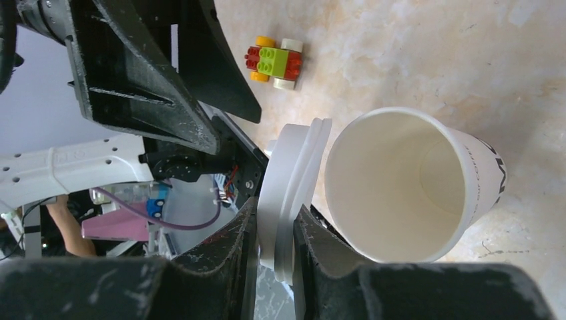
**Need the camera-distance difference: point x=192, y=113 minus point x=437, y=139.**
About -7.2cm

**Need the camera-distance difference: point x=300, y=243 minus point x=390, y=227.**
About -8.9cm

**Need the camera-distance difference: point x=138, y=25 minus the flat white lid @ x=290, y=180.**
About 2.7cm

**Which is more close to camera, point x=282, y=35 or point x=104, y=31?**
Point x=104, y=31

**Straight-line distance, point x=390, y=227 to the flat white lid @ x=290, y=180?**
About 10.2cm

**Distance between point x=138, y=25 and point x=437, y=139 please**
About 22.5cm

